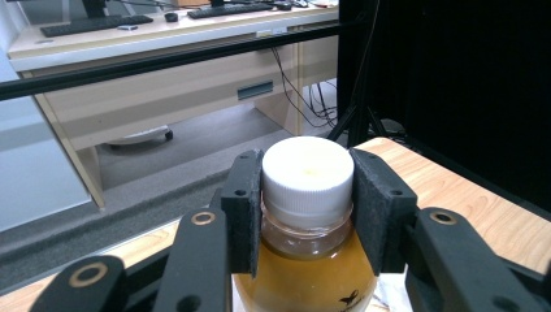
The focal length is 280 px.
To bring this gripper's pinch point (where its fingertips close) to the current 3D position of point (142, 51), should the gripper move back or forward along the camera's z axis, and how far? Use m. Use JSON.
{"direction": "forward", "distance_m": 1.017}

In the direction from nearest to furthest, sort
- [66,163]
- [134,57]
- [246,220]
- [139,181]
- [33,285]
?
[246,220] < [33,285] < [134,57] < [66,163] < [139,181]

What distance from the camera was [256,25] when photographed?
129.5 cm

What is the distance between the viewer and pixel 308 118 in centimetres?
190.9

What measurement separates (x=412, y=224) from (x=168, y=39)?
1283 millimetres

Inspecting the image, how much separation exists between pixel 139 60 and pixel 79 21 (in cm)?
71.6

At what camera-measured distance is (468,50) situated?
116.0 cm

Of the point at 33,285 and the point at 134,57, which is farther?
the point at 134,57

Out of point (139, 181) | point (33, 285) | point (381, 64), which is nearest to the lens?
point (33, 285)

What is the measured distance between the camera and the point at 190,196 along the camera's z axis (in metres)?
1.431

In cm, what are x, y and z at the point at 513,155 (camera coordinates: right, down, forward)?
(97.0, -0.3, 113.9)

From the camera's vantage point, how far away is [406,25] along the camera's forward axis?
134.8cm

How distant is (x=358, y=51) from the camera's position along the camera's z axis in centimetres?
136.5

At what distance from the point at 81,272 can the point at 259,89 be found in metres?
1.560

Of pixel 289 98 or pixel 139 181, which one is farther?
pixel 289 98

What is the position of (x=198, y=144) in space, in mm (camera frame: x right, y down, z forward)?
(-506, -73, 1837)

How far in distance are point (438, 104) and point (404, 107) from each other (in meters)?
0.256

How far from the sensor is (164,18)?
1.357m

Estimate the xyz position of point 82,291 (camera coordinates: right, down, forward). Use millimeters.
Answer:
(-33, 23, 48)

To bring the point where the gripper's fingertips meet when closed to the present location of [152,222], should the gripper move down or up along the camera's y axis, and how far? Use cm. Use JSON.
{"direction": "down", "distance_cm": 30.2}

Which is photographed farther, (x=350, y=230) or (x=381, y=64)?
(x=381, y=64)

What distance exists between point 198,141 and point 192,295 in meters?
1.905

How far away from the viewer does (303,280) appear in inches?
3.18

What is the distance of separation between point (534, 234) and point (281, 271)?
507 mm

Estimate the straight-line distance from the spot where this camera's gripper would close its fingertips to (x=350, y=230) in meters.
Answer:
0.034

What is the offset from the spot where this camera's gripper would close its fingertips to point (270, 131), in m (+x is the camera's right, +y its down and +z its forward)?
(-0.043, -0.172, 1.811)

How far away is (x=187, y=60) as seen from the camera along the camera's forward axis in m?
0.951
